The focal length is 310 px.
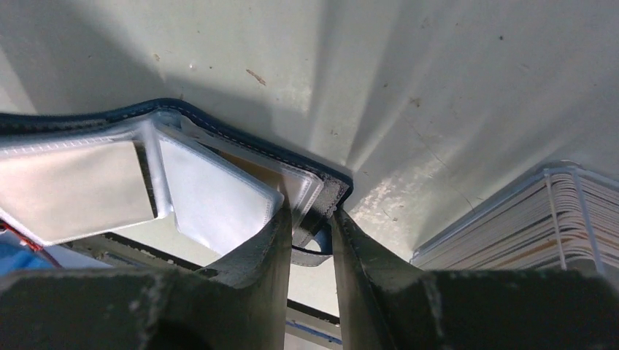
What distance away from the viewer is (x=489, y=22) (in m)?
0.068

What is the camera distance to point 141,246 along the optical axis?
302 mm

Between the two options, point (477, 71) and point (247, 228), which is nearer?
point (477, 71)

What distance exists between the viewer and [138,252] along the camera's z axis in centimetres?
31.9

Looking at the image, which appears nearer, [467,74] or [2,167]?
[467,74]

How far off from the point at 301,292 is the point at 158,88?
0.675ft

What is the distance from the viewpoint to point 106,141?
0.376 ft

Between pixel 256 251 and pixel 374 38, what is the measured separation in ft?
0.216

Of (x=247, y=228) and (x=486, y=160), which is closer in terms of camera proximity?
(x=486, y=160)

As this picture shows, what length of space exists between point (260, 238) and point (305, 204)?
0.125 ft

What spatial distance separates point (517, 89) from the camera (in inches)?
3.05

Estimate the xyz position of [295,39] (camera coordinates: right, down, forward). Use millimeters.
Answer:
(-5, -37, 85)

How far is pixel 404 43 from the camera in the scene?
7.7cm

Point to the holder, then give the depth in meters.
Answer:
(211, 193), 0.128 meters

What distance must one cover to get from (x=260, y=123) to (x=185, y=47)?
34 millimetres

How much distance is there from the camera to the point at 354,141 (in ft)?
0.357

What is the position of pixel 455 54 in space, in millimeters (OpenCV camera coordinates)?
(35, -30, 75)

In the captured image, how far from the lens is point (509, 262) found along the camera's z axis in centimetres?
9.4
